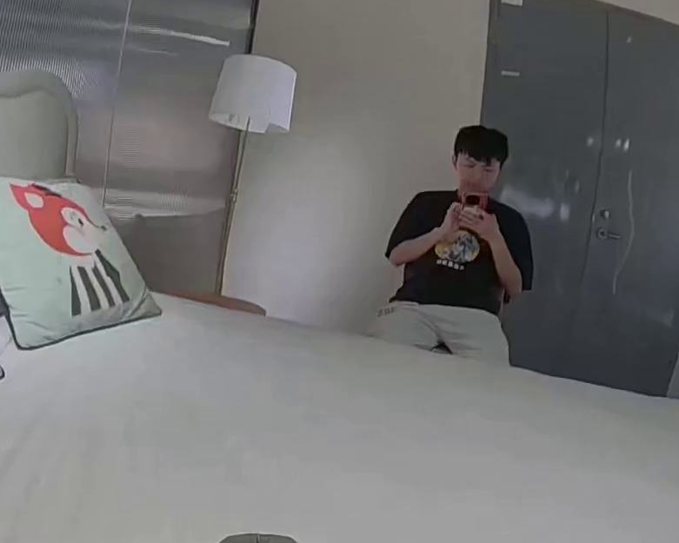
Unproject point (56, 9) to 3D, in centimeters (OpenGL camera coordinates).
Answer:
(-88.0, 89.3, -130.4)

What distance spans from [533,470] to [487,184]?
4.300 feet

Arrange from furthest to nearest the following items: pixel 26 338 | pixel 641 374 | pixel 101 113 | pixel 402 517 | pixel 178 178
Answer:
pixel 641 374
pixel 178 178
pixel 101 113
pixel 26 338
pixel 402 517

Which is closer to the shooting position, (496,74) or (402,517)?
(402,517)

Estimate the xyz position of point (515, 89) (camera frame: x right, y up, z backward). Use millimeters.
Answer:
(1007, 1038, -2616)

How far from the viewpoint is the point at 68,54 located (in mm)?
1401

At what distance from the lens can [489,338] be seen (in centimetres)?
143.9

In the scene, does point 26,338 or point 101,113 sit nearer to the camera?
point 26,338

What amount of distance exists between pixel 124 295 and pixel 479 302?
1134mm

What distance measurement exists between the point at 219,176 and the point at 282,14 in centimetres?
113.1

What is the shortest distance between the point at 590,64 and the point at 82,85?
2599 mm

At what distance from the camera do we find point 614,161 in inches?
99.83

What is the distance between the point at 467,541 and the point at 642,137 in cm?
280.3

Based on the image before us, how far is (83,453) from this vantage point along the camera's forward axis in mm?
488

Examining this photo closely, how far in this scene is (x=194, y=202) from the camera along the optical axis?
2.469 metres

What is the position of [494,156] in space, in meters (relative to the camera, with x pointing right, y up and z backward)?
(0.572, 0.425, -1.755)

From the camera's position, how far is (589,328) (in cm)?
264.2

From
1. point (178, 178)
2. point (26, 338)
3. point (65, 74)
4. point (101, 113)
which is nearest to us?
point (26, 338)

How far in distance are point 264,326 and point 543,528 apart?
2.773 ft

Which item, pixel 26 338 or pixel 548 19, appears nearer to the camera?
pixel 26 338

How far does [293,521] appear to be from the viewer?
45.0cm

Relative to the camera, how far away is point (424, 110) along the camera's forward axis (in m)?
2.710

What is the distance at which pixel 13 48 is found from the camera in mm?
1158
